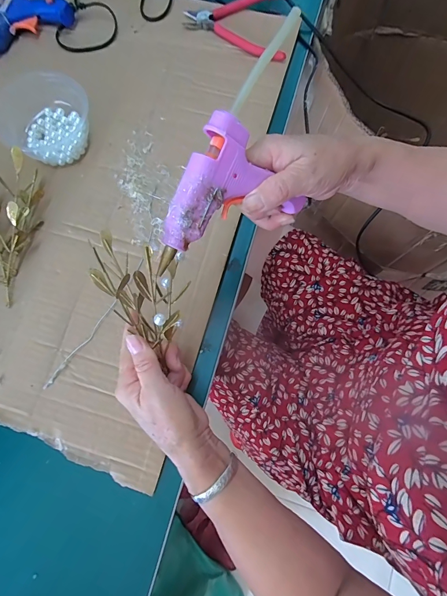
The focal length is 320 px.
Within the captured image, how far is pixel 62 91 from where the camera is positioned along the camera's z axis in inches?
16.06

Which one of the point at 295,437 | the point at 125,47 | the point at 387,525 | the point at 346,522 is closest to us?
the point at 387,525

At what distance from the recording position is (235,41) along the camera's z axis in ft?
1.525

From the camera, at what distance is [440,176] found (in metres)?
0.305

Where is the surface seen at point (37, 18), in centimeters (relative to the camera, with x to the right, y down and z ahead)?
(-26.8, -40.4, 47.1)

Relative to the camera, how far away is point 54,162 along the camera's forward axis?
41.4cm

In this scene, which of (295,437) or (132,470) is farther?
(295,437)

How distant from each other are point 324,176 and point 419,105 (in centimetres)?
87.4

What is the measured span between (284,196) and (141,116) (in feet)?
0.964

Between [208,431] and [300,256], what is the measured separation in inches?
13.64

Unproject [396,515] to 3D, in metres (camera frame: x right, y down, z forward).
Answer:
(0.126, 0.158, 0.232)

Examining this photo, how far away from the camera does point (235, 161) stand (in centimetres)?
24.0

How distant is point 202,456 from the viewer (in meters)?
0.281

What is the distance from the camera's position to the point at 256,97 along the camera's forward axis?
1.465 feet

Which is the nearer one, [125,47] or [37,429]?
[37,429]

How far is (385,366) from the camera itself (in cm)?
34.9

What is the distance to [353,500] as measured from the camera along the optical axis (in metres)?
0.354

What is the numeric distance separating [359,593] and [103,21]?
754mm

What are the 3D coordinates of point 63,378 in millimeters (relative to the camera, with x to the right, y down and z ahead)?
(-173, 88, 349)

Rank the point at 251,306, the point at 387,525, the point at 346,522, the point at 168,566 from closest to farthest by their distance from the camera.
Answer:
the point at 387,525 < the point at 346,522 < the point at 168,566 < the point at 251,306

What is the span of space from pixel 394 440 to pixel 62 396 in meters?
0.322

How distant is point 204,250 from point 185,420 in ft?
0.627

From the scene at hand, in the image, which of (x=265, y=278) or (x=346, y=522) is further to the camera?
(x=265, y=278)
